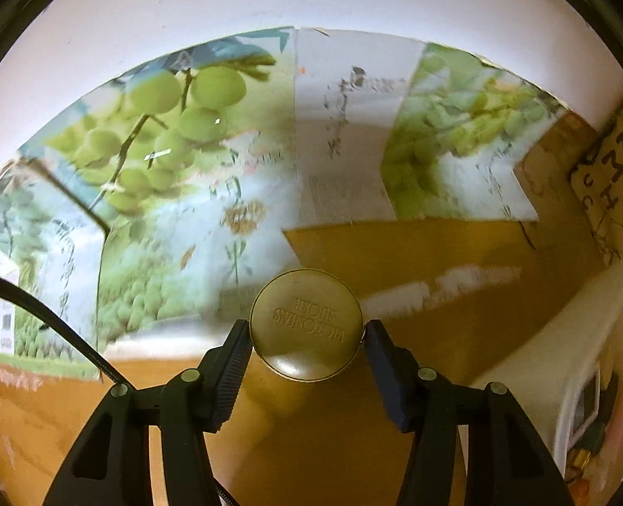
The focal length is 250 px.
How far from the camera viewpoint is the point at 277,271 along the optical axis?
139 mm

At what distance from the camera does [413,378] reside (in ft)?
0.235

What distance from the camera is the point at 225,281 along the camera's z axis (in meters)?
0.135

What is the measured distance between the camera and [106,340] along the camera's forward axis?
0.378ft

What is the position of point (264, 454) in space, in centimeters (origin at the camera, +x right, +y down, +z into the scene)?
(-2.3, 10.2, 9.8)

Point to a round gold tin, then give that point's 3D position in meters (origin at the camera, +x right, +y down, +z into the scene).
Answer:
(306,324), at (-0.002, 0.030, 0.104)

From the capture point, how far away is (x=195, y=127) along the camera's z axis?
10.5 cm

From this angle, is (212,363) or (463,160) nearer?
(212,363)

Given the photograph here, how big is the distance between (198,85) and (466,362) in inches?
7.82

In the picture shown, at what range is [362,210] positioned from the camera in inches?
6.21

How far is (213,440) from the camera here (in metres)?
0.099

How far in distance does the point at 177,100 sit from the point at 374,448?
19.5 centimetres

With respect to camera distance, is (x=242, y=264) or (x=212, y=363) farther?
(x=242, y=264)

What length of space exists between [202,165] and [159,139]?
32 millimetres

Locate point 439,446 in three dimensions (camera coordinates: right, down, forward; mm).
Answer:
(31, 46, 42)

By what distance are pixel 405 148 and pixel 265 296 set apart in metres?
0.129

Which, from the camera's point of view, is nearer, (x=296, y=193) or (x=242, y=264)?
(x=242, y=264)

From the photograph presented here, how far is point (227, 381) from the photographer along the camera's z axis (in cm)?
7.6
